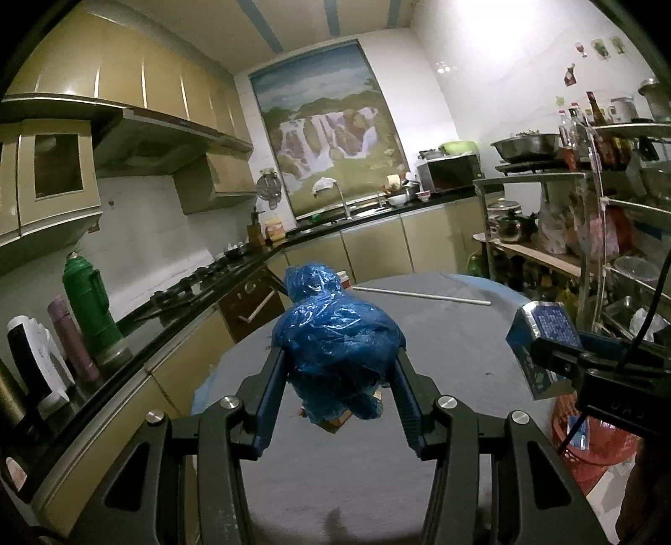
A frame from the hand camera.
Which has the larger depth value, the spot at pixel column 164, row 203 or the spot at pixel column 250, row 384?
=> The spot at pixel column 164, row 203 is the farther one.
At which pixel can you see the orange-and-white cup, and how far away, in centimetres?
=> This photo doesn't show any orange-and-white cup.
